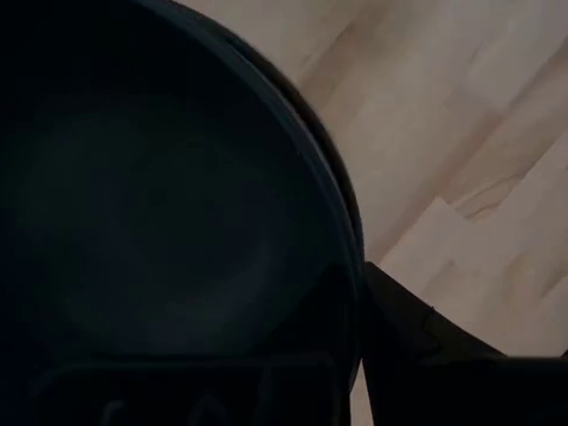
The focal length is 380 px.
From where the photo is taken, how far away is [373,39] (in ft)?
0.92

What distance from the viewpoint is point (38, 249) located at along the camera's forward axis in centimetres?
14.9

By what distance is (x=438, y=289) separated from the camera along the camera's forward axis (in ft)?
1.07

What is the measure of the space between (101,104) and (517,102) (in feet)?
0.96

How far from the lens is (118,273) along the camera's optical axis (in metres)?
0.15

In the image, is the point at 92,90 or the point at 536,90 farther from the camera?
the point at 536,90

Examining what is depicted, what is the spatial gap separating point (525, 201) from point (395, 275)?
0.412ft

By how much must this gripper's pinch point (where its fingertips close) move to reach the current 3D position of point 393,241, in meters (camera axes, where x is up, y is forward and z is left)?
(-0.004, 0.208, -0.072)

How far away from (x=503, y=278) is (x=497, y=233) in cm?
4.3

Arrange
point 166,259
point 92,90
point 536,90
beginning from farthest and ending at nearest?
point 536,90 > point 166,259 > point 92,90

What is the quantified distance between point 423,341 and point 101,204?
0.410ft

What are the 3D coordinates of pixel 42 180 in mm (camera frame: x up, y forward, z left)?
(11, 142, 84)

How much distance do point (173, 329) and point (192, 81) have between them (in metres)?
0.09

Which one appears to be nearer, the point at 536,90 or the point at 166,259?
the point at 166,259

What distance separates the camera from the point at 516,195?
30.2 cm

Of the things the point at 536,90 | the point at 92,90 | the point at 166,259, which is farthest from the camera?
the point at 536,90

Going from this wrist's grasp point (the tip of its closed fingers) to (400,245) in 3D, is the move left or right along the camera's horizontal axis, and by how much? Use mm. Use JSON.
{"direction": "right", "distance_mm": 78}

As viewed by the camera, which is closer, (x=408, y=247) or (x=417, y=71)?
(x=417, y=71)

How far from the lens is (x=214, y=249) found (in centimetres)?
14.5

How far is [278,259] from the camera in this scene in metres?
0.14

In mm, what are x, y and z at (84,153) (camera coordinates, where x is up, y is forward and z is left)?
(21, 139, 68)

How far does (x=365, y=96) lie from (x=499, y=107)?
0.354ft

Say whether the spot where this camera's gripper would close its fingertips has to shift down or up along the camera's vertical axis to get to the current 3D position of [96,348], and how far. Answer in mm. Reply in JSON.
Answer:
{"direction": "down", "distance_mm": 32}

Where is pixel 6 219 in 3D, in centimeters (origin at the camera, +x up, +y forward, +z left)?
(-0.2, 14.5, 9.8)

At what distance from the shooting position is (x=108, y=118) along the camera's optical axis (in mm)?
134

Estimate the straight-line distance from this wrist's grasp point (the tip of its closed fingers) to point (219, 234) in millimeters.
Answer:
57

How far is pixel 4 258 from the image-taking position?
148mm
